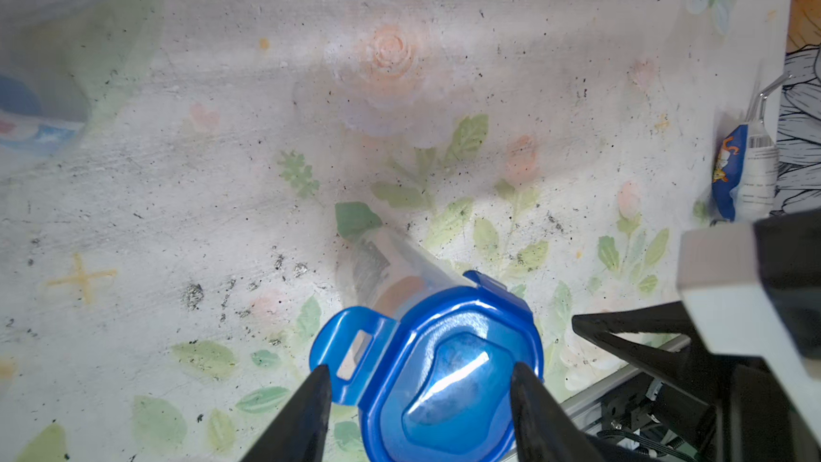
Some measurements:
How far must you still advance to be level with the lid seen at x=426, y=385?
0.9 in.

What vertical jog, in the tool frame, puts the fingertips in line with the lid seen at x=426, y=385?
1.4 in down.

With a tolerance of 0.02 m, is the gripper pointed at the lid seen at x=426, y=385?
No.

